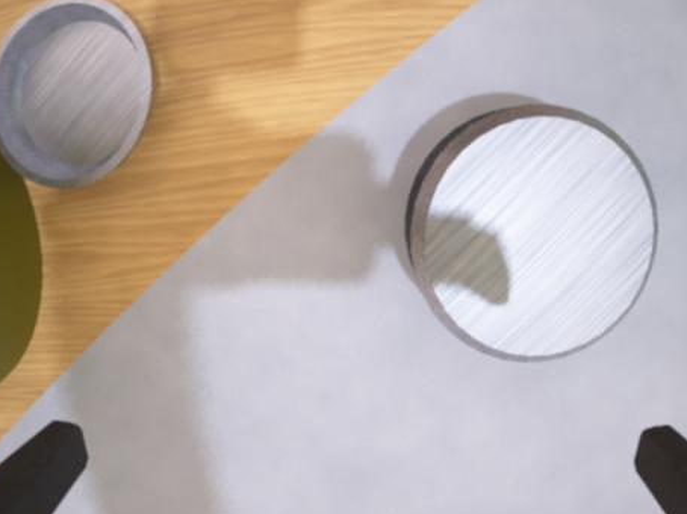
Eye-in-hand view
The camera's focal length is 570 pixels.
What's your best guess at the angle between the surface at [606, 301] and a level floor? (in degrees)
0
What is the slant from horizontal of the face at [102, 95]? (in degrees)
0
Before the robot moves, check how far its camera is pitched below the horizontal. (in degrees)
78
